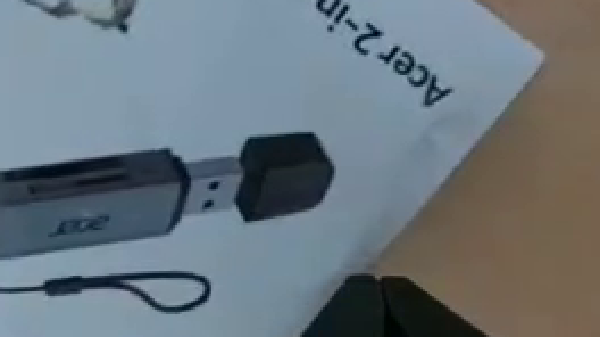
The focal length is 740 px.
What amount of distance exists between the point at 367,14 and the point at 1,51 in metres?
0.059

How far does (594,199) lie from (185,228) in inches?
2.54

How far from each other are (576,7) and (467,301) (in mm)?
49

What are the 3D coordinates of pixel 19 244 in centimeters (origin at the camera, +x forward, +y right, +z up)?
(10.9, -4.1, -1.1)

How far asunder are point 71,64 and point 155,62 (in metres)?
0.014

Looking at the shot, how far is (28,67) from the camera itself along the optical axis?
0.119 metres

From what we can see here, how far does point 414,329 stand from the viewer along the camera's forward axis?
3.35 inches

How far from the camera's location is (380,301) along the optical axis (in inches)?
3.71

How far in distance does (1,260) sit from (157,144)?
30 millimetres

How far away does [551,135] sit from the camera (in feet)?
0.384

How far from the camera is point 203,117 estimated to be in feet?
0.391

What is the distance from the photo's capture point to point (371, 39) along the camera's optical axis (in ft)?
0.380

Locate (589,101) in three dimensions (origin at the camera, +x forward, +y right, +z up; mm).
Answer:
(116, 45, 10)

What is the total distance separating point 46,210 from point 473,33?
0.228 feet

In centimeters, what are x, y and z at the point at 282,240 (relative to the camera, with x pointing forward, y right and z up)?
(11.6, -0.3, -1.1)

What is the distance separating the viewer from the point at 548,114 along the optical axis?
0.116 m

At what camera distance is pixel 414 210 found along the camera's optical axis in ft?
0.393

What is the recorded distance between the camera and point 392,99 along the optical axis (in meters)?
0.117
